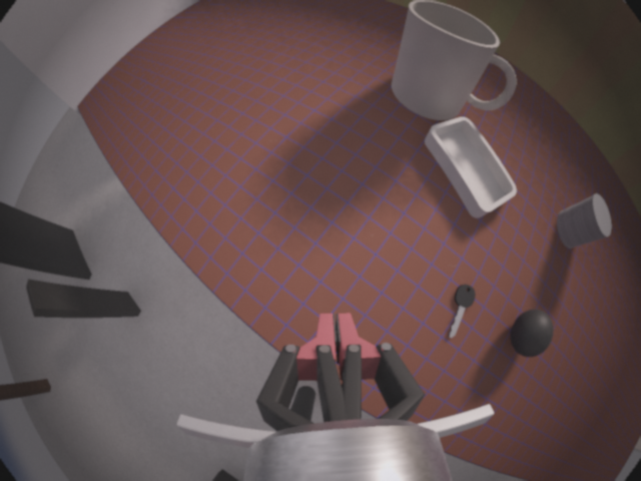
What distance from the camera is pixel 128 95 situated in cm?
26.1

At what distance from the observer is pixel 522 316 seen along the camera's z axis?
147 millimetres

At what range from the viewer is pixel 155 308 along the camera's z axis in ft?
3.555

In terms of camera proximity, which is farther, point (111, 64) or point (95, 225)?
point (95, 225)

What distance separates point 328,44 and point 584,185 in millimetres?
418

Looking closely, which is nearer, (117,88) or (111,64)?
(117,88)

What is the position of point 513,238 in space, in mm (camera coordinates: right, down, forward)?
(187, -1, 181)

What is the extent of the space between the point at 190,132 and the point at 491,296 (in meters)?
0.345

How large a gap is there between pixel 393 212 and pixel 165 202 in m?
0.217

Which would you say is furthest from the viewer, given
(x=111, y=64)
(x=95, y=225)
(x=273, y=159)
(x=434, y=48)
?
(x=95, y=225)

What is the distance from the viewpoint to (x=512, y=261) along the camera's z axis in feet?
0.579

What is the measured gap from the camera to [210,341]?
1037 millimetres

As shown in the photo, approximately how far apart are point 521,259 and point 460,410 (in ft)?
0.499

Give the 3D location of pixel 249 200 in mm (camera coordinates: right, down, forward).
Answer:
(-61, -34, 201)

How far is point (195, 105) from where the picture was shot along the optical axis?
0.235 metres

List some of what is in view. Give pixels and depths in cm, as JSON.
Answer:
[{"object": "ball", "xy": [532, 333], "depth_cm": 12.8}, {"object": "mug", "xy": [446, 61], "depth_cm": 14.0}, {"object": "cylinder", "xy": [581, 222], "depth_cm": 14.2}, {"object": "tray", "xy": [472, 164], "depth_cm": 19.6}, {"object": "key", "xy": [462, 303], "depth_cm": 16.9}]

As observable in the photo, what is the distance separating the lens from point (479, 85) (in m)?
0.226

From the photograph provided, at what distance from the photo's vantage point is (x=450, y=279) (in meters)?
0.177
